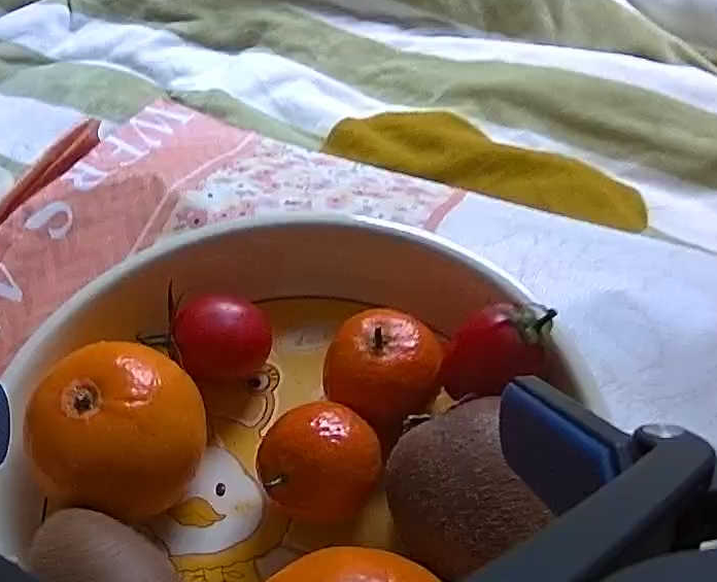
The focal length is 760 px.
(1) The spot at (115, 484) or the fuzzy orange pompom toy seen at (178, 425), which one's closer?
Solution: not in view
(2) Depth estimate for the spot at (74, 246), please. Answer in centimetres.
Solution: 31.4
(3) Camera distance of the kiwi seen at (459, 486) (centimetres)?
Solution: 19.9
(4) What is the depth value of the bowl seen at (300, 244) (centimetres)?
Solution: 27.2
